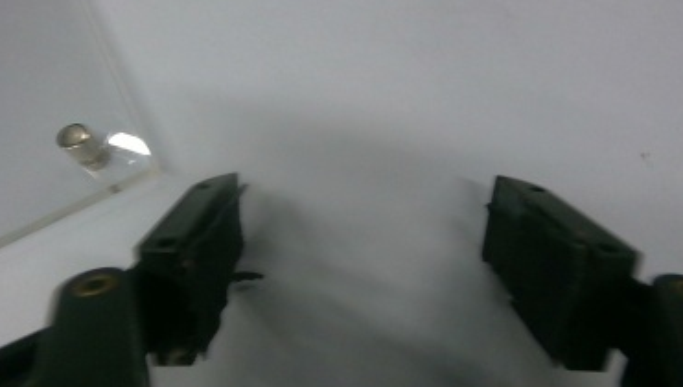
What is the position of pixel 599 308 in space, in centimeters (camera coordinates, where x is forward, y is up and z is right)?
(6.9, -1.9, 4.3)

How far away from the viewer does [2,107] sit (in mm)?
134

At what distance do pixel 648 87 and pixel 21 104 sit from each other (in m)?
0.228

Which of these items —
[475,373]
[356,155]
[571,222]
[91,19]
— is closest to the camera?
[571,222]

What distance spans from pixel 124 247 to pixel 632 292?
0.404ft

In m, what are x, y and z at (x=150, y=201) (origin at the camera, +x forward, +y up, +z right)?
(0.123, -0.003, -0.060)

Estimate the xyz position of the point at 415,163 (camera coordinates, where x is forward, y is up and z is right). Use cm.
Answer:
(13.3, 1.0, 2.4)

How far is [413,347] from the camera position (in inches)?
4.33

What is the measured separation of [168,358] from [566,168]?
0.422ft

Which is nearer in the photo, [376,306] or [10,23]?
[376,306]

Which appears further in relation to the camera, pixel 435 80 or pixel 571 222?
pixel 435 80

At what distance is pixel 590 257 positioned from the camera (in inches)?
2.68

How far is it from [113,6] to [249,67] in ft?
0.217

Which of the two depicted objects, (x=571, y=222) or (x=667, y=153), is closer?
(x=571, y=222)

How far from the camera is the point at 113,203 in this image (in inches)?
4.82

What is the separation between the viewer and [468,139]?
5.43 inches

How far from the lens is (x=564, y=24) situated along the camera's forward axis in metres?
0.163

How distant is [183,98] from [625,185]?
152 mm

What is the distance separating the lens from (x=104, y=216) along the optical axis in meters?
0.120

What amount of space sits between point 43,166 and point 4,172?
0.012 metres

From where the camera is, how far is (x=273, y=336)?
0.358ft

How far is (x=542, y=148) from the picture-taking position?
138 millimetres

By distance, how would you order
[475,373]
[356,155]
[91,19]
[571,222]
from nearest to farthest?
1. [571,222]
2. [475,373]
3. [356,155]
4. [91,19]
